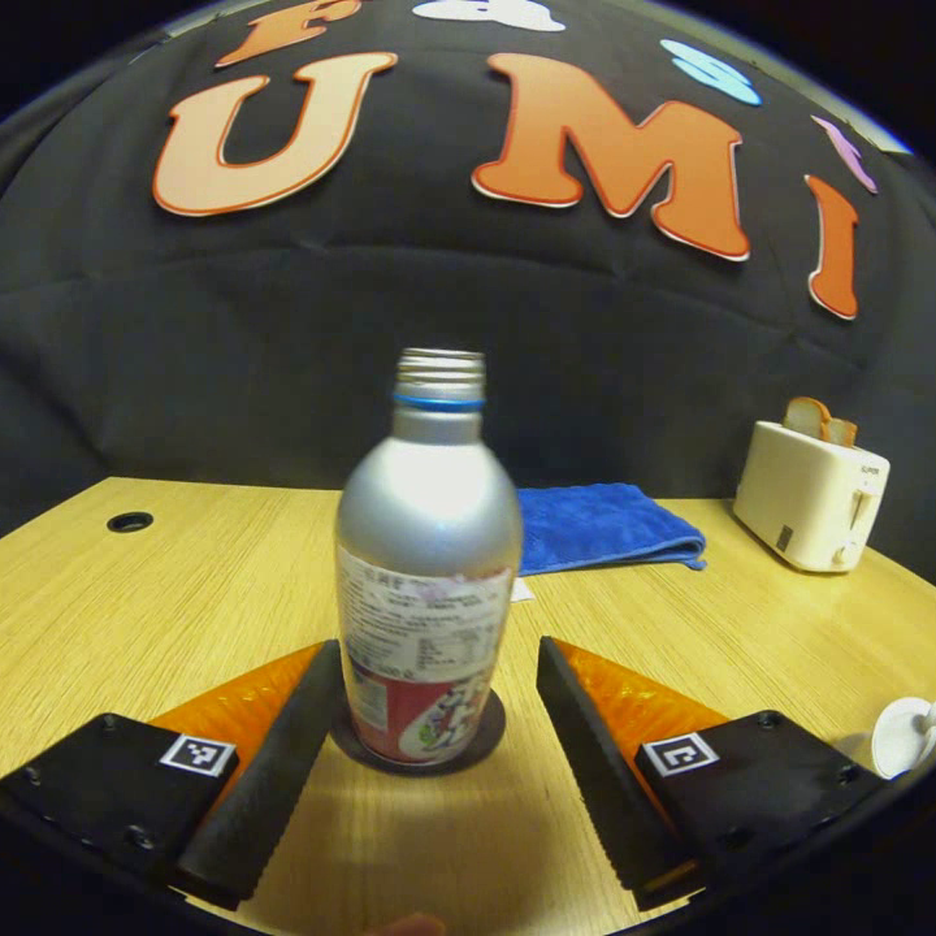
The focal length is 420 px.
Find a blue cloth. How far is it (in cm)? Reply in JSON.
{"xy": [594, 524], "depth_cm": 37.7}
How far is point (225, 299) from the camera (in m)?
0.360
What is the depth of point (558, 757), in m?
0.152
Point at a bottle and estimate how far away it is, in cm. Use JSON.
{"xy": [427, 508], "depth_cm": 10.1}
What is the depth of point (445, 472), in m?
0.105
